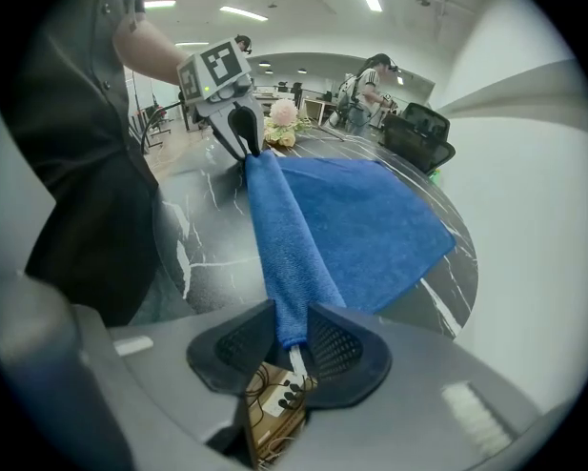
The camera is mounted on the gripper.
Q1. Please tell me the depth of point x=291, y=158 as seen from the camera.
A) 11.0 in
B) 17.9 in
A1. A

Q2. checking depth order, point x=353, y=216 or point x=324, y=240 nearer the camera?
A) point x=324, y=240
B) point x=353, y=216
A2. A

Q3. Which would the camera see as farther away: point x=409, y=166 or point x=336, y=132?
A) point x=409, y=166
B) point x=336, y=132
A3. B

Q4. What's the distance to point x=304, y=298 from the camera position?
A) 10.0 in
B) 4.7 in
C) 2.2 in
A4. B

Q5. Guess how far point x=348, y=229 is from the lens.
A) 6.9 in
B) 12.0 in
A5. A

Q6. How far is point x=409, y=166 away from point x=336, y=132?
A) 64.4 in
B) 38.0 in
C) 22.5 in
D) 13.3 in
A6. D

